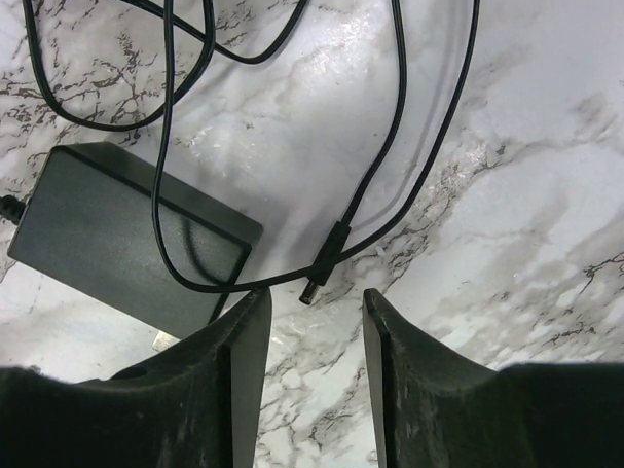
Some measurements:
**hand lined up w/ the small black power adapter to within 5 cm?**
No.

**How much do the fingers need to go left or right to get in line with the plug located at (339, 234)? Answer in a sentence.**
The lateral offset of the plug located at (339, 234) from the gripper fingertips is 0.9 cm right.

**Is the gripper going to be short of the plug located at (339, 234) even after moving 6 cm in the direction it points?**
No.

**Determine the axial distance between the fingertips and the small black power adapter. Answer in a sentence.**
Moving straight along its axis, the tool tip reaches the level of the small black power adapter after 0.7 cm.

